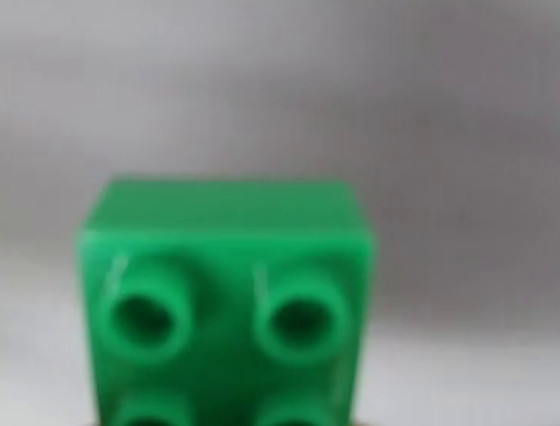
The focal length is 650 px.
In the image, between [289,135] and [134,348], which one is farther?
[289,135]

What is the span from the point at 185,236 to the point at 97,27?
0.11m

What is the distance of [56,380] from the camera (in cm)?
16.9

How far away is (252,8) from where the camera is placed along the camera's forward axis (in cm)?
15.7

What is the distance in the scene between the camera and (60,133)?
0.16m

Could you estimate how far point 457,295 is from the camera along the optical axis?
16.5cm

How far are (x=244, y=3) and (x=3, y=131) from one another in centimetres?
7.3

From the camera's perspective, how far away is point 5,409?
0.17 m

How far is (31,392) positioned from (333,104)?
4.54 inches

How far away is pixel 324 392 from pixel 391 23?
0.11m

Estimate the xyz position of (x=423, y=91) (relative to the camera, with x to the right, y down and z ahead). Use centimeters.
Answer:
(3.7, -3.0, 15.9)

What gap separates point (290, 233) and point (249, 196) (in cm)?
1.0

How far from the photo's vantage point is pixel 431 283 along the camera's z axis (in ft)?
0.54

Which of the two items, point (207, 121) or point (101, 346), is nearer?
point (101, 346)

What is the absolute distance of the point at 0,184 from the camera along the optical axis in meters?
0.16

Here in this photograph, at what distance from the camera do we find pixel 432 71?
15.9 cm

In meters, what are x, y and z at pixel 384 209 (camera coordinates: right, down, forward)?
(0.026, -0.001, 0.163)

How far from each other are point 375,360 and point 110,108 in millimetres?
95

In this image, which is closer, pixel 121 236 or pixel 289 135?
pixel 121 236

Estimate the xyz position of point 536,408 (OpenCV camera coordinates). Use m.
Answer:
(0.074, 0.058, 0.168)

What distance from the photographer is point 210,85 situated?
160mm
